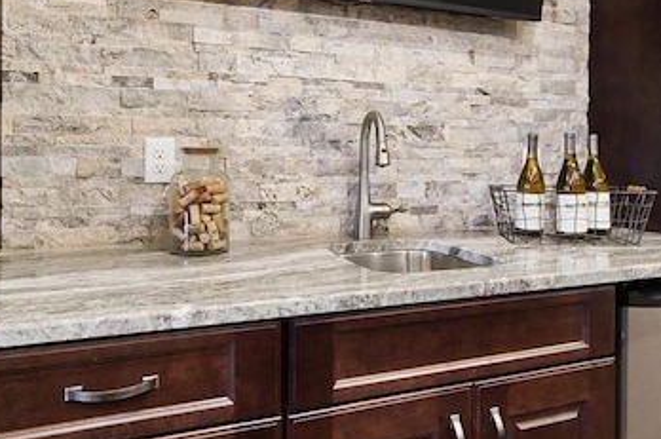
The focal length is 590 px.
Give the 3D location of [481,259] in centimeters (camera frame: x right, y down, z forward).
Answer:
(41, 10, 160)

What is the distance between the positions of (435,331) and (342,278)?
0.72 ft

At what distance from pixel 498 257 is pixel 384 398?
1.87ft

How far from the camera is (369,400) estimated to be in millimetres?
1173

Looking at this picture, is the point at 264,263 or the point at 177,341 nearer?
the point at 177,341

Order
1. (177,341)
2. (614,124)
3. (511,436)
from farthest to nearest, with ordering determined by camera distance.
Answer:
(614,124), (511,436), (177,341)

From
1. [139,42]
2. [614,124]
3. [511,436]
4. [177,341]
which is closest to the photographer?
[177,341]

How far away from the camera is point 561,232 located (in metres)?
1.83

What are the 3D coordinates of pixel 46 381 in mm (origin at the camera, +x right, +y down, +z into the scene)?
(-441, 248, 951)

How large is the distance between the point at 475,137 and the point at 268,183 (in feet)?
2.59

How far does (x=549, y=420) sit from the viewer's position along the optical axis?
136 cm

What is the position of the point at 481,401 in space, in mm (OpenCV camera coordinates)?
(319, 380, 1277)

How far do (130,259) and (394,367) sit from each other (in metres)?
0.68

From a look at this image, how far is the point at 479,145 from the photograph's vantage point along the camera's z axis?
2099 millimetres

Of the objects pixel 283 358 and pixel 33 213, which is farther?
pixel 33 213

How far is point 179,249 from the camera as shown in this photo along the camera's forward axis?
4.89ft

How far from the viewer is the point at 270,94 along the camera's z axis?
177cm

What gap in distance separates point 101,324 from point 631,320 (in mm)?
1187

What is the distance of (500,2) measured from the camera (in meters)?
1.97

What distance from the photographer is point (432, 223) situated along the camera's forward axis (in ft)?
6.72

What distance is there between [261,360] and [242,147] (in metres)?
0.83

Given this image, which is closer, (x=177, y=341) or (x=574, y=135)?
(x=177, y=341)

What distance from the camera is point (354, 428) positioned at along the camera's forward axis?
1159mm
